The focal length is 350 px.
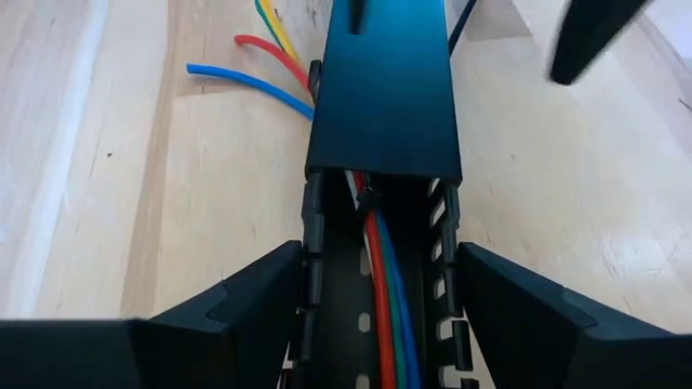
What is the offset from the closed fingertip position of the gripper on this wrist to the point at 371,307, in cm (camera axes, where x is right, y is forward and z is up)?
(-0.2, 1.6, -2.0)

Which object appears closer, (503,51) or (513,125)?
(513,125)

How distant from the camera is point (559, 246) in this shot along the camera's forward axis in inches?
6.07

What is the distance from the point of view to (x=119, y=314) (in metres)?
0.133

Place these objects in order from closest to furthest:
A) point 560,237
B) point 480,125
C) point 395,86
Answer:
point 395,86
point 560,237
point 480,125

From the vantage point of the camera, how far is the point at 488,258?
91 mm

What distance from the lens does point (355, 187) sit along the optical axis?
0.391ft

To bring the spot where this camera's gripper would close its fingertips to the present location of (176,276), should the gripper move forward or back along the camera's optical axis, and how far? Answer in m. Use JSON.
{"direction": "forward", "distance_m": 0.032}

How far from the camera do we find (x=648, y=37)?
0.731 ft

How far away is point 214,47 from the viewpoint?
20.2 cm

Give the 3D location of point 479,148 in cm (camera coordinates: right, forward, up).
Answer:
(6.6, 17.7, 2.5)

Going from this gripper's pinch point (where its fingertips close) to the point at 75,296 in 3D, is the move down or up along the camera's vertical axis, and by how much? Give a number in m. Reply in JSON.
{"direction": "down", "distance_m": 0.020}

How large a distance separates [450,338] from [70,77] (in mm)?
225

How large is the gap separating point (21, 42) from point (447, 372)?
0.890ft

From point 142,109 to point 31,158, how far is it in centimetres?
5.3

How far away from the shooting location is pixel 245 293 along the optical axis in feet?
0.225

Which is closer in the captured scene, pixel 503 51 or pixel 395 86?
pixel 395 86

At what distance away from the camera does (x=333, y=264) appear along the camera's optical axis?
0.426ft

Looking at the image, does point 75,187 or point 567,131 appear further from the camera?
point 567,131

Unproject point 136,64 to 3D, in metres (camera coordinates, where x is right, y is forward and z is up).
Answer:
(-0.118, 0.193, 0.074)

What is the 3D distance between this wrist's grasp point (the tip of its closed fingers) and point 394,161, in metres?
0.031

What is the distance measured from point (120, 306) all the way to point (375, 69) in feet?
0.438

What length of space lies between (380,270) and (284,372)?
44 mm

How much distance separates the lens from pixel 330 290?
12.6 centimetres

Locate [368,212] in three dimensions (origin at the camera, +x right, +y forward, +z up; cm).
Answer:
(0.7, 12.4, -0.5)

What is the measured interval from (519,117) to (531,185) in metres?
0.042

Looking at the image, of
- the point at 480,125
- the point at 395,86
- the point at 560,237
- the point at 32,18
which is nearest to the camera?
the point at 395,86
